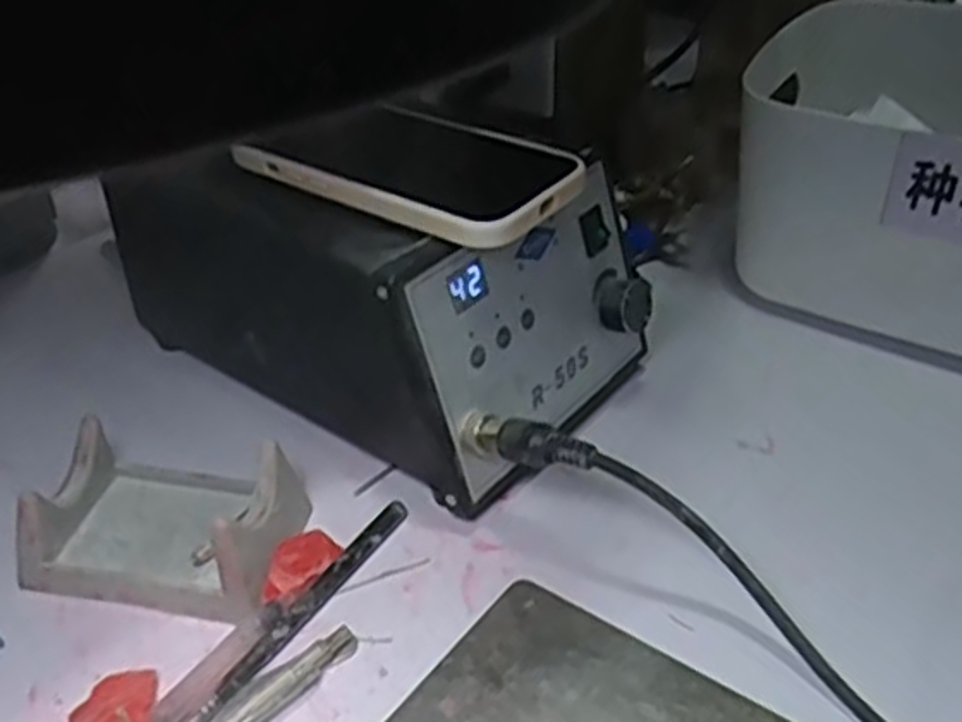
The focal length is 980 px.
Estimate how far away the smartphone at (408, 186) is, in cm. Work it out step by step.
Edge pixels: (249, 140), (551, 216)
Physical size parallel to the image plane ≈ 13.1 cm
Size in pixels = √((551 - 249)² + (216 - 140)²) = 311 px
Depth = focal length · physical size / size in pixels = 980 · 13.1 / 311 = 41.3 cm
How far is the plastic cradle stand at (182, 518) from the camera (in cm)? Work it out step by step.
Edge pixels: (21, 494), (295, 534)
Physical size parallel to the image plane ≈ 11.0 cm
Size in pixels = √((295 - 21)² + (534 - 494)²) = 277 px
Depth = focal length · physical size / size in pixels = 980 · 11.0 / 277 = 38.9 cm
